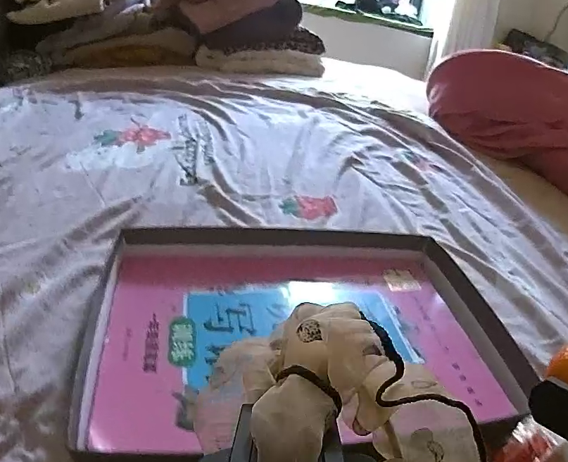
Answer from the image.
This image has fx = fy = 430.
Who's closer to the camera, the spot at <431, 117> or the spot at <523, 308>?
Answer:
spot at <523, 308>
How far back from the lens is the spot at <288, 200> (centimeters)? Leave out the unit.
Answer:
51.4
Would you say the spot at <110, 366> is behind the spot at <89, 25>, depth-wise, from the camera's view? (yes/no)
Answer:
No.
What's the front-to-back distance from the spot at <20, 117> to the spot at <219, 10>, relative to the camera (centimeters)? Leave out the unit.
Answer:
45.0
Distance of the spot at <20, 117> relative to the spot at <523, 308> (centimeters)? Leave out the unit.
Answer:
81.0
